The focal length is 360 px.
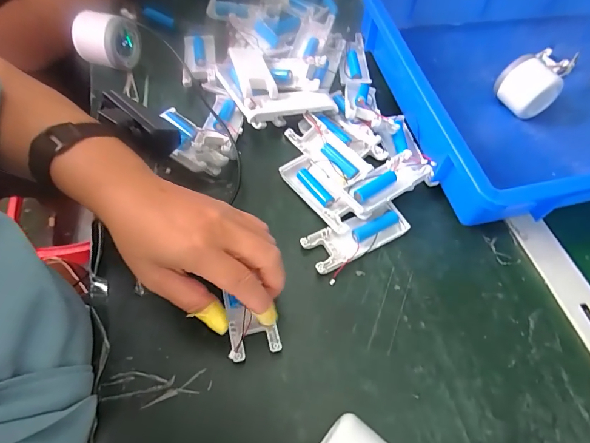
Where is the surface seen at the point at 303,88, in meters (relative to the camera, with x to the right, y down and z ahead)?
(0.011, -0.156, 0.422)

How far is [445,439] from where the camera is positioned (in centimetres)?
27.1

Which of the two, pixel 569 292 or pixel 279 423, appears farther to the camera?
pixel 569 292

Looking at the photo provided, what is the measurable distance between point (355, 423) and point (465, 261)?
19.5 centimetres

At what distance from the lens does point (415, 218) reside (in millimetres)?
363

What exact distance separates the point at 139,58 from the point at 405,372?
18.53 inches

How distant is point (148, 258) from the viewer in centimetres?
24.9

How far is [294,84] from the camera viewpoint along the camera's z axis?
430mm

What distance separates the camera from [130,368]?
29.3cm

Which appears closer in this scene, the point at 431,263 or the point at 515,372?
the point at 515,372

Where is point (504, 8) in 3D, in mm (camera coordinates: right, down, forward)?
(317, -321, 520)

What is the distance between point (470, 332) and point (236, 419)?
21.2cm

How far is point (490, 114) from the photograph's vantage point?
1.468 ft

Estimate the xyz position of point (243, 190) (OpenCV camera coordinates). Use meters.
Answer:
(-0.053, -0.032, 0.377)

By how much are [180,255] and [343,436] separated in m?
0.159

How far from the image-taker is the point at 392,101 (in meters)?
0.448

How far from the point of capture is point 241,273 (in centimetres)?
25.5

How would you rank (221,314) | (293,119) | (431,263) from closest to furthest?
(221,314) → (431,263) → (293,119)

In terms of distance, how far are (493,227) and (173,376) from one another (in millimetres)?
332

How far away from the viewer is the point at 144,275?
0.837ft

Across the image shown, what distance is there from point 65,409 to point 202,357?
9.5 cm

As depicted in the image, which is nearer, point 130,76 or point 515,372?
point 515,372

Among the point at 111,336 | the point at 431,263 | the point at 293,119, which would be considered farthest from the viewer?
the point at 293,119
